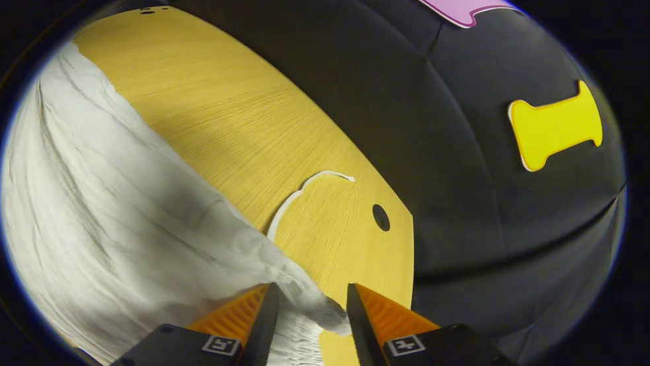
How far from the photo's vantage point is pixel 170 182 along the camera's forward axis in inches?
4.67

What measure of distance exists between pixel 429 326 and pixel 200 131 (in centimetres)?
24.2

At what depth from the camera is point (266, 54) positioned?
356 millimetres

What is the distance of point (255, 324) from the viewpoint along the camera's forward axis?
7.5 centimetres

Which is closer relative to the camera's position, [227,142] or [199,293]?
[199,293]

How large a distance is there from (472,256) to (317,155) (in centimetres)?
50.9

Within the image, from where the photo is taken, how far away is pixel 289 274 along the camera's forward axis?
149 millimetres

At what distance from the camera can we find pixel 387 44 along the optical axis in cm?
26.4

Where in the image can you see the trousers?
(102,218)

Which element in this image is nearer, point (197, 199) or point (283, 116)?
point (197, 199)

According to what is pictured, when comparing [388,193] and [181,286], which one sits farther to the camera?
[388,193]

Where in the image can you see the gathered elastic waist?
(297, 349)

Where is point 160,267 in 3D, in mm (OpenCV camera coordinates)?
(-95, 55, 86)

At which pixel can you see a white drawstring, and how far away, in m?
(297, 195), 0.228 m

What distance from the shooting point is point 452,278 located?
1.501ft

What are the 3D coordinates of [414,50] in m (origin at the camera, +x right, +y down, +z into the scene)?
(0.146, -0.239, 0.253)

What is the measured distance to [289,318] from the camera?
12.4 cm

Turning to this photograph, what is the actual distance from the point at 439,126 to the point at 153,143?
409 millimetres

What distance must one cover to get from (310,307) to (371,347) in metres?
0.084

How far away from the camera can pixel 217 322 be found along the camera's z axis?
7.0 cm

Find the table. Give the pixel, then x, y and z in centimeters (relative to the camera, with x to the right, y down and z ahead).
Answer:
(227, 112), at (-11.1, -9.5, 21.7)
